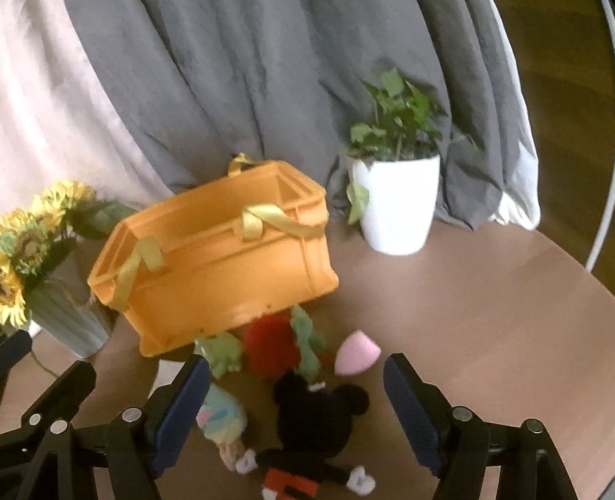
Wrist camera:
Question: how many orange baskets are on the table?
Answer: just one

Question: Given the pink egg-shaped sponge located at (x=355, y=356) and the potted plant located at (x=396, y=190), return the one closer to the camera. Tell me briefly.
Answer: Going with the pink egg-shaped sponge.

Question: Camera distance of the round brown desk located at (x=496, y=313) (cm)? Tell me briefly.
Answer: 29.0 cm from the camera.

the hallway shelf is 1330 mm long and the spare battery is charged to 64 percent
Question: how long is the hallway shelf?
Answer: 1330 mm

Question: is the black mouse doll located at (x=310, y=445) further away than 30 cm from cam
(Y/N)
Answer: N

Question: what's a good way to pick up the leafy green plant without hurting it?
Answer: grip the pot, not the leaves

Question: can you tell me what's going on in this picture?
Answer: a gripper is reaching over a brown table with some small soft toys, an orange basket, a green plant and yellow flowers, with curtains behind.

